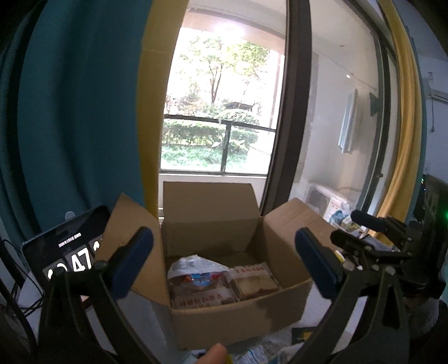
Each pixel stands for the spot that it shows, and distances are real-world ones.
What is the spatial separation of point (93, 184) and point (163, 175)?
154.4 cm

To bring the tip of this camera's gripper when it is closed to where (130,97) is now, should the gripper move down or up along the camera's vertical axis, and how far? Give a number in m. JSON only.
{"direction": "up", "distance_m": 0.168}

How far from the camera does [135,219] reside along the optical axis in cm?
28.5

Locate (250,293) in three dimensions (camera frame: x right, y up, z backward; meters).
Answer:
(0.059, -0.241, -0.304)

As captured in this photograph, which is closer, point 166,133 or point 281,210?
point 281,210

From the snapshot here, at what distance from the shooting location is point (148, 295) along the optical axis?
0.171 metres

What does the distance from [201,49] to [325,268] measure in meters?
2.128

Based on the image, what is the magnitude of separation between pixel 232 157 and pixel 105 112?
6.145 feet

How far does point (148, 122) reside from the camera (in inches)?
10.93

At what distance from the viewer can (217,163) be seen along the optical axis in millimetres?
2028

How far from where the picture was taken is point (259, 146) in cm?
213.0

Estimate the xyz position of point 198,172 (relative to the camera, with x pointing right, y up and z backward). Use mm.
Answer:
(-276, 91, -1960)

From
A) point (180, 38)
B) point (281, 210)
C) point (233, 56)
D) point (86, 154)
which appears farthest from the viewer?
point (233, 56)

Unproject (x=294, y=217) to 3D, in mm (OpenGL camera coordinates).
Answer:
(184, -95, -406)

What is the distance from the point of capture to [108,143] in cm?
24.9

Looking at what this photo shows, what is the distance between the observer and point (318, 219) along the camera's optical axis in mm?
364

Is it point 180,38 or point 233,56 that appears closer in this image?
point 180,38

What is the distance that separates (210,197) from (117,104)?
32.0 centimetres

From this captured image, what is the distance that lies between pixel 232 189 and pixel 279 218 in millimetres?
157

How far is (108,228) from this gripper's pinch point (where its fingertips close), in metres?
0.181

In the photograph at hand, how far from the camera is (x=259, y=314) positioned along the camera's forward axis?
21.1 centimetres

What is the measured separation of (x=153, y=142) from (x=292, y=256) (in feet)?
1.241

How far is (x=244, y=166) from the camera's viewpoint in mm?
2172

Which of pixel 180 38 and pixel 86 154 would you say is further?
pixel 180 38

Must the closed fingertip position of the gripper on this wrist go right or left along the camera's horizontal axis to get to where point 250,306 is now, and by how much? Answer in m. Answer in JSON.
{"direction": "right", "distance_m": 0.042}

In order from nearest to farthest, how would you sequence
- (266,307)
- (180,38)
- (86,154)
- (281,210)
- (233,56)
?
1. (266,307)
2. (86,154)
3. (281,210)
4. (180,38)
5. (233,56)

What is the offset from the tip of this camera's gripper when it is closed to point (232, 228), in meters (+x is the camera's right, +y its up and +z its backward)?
(0.029, -0.095, -0.316)
